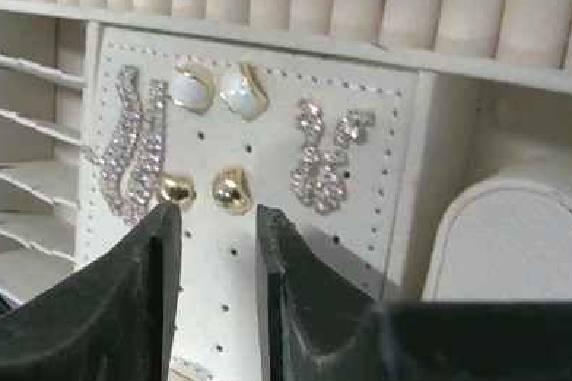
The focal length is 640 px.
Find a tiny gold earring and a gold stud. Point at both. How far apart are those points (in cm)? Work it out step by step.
Tiny gold earring: pixel (232, 197), depth ≈ 16.9 cm
Gold stud: pixel (172, 183), depth ≈ 17.9 cm
Gap across the image ≈ 1.7 cm
Depth gap = 17.9 - 16.9 = 1.0 cm
Total distance = √(gap across the image² + depth gap²) = √(1.7² + 1.0²) = 2.0 cm
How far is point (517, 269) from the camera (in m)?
0.12
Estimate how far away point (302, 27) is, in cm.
16.1
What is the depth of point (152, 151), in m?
0.18
